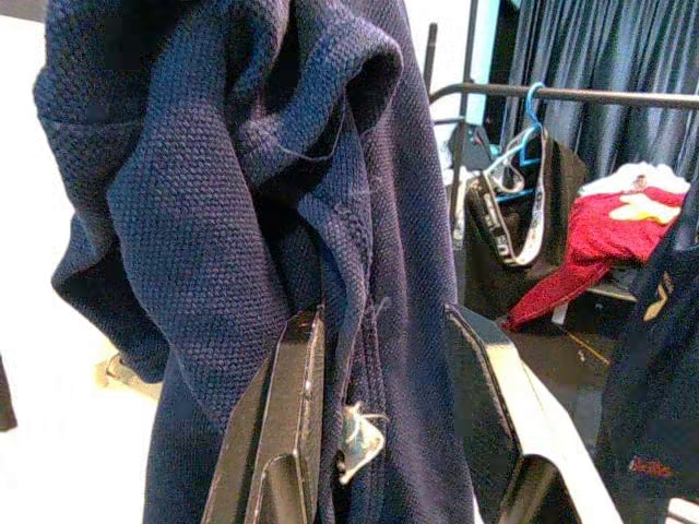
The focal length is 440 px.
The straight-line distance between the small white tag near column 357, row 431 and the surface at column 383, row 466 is 0.015 m.
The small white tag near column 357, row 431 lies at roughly 0.106 m from the camera.
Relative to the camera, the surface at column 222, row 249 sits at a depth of 0.089 m.
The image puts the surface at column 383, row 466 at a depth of 0.112 m.
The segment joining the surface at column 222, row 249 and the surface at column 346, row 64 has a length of 0.043 m.
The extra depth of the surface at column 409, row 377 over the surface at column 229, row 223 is 0.041 m.
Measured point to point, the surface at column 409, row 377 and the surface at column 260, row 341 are 0.053 m apart.
